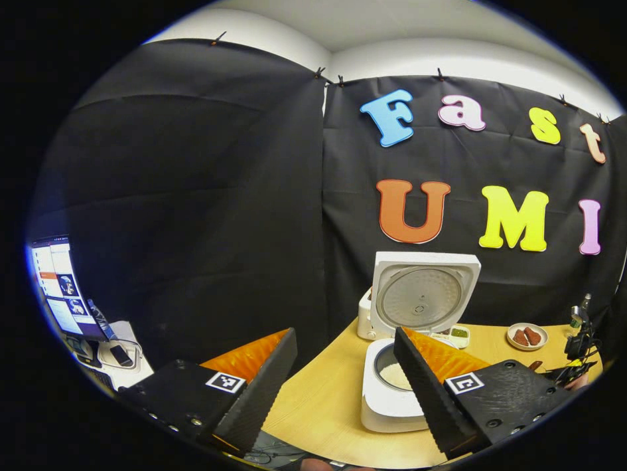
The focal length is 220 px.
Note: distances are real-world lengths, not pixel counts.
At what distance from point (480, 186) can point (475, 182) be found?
2.7 cm

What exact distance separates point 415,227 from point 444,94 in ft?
2.416

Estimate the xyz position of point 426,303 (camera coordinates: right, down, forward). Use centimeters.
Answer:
(24.2, 17.3, 39.1)

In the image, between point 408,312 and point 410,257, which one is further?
point 408,312

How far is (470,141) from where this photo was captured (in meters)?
0.602

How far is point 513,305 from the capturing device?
21.48 inches

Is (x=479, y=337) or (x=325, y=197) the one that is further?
(x=325, y=197)

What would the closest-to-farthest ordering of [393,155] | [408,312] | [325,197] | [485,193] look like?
[408,312]
[485,193]
[393,155]
[325,197]

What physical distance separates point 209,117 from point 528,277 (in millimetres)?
1384

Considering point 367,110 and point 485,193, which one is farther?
point 367,110

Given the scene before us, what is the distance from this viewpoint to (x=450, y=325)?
38.8 centimetres

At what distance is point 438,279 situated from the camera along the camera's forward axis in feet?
1.174

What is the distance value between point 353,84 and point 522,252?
1195 mm

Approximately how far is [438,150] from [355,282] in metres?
0.767

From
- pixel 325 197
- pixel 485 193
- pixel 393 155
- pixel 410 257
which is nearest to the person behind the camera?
pixel 410 257

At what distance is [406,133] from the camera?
2.456 ft

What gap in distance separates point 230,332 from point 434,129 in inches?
47.84

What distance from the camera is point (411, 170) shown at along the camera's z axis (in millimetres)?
760

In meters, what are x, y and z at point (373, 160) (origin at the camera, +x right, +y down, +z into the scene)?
(0.248, -0.369, 0.830)

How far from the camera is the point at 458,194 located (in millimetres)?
675

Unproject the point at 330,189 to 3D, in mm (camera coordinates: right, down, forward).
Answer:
(70, -232, 922)

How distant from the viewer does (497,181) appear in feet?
1.897

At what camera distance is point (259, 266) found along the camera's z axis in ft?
2.428
